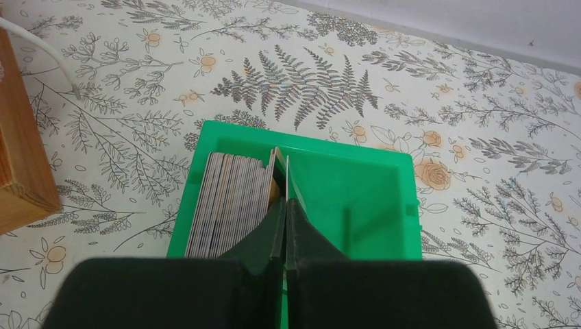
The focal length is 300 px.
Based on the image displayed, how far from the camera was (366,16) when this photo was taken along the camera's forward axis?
35.1 centimetres

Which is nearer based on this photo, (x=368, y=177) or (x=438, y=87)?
(x=368, y=177)

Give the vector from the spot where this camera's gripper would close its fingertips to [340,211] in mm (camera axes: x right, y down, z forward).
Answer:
(39, 15, 75)

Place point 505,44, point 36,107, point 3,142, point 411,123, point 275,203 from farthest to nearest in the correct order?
point 505,44 → point 411,123 → point 36,107 → point 3,142 → point 275,203

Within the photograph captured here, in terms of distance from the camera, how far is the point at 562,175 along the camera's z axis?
0.28m

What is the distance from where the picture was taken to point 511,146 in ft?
0.96

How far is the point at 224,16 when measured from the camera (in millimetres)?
306

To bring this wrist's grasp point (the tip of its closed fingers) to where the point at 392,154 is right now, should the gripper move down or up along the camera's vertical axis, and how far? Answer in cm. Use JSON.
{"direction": "up", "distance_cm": 2.7}

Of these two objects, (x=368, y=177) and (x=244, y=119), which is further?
(x=244, y=119)

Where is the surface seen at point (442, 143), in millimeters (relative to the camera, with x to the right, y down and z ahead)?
(144, -23, 279)

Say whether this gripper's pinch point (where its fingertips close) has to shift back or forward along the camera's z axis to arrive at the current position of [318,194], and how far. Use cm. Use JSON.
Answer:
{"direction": "forward", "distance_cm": 6.3}

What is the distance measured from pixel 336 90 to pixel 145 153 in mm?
179

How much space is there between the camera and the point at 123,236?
199mm

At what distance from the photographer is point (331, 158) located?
0.581 feet

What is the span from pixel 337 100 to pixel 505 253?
0.635ft

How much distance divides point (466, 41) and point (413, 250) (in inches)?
12.54

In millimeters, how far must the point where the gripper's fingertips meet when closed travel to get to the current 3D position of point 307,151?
39

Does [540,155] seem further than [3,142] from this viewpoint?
Yes

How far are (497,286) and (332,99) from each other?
206 millimetres

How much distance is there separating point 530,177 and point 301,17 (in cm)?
28.4

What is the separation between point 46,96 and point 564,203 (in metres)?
0.46

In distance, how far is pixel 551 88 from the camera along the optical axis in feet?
1.12

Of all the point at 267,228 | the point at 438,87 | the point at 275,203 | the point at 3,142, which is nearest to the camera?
the point at 267,228

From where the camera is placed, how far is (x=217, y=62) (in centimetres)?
27.8

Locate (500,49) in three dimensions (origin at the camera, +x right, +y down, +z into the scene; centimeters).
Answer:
(25.7, -14.5, 35.9)

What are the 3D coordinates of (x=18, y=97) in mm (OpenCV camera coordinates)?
(-198, -50, 211)

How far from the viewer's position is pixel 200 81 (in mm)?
265
